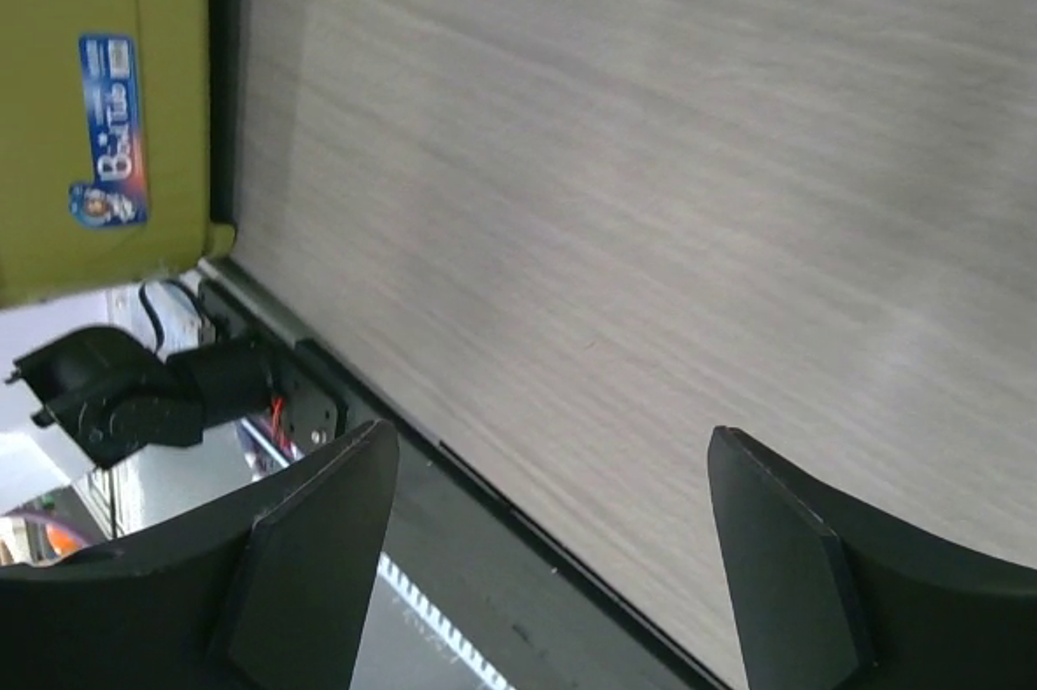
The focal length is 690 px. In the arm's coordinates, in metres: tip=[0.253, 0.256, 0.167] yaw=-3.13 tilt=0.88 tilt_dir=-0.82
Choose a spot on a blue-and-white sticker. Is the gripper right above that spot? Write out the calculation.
Blue-and-white sticker: pixel (109, 130)
Spot straight below the gripper: (803, 323)
Offset right in the picture ≈ -0.390 m
Offset up in the picture ≈ 0.077 m
Picture right, in the arm's axes = (cos(yaw), sin(yaw)) = (cos(-3.13), sin(-3.13)) = (-1.000, -0.012)
Picture up, in the arm's axes = (-sin(yaw), cos(yaw)) = (0.012, -1.000)
Move = offset right × picture right + offset up × picture up = -0.390 × (-1.000, -0.012) + 0.077 × (0.012, -1.000) = (0.391, -0.072) m
Goal = tip + move = (0.253, 0.256) + (0.391, -0.072) = (0.644, 0.184) m
Length of the move = √(0.391² + (-0.072)²) = 0.398 m
Lined up (within 0.02 m)? 0.398 ≥ 0.02, so no
